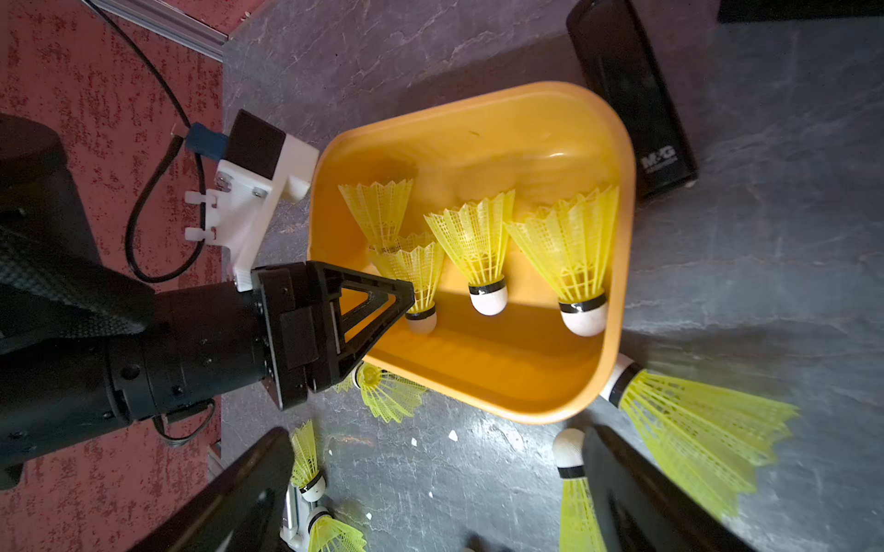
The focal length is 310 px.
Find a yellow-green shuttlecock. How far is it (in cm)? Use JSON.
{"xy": [308, 480], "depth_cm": 36.7}
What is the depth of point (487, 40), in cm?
24.2
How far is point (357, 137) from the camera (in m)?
0.241
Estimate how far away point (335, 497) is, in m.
0.371
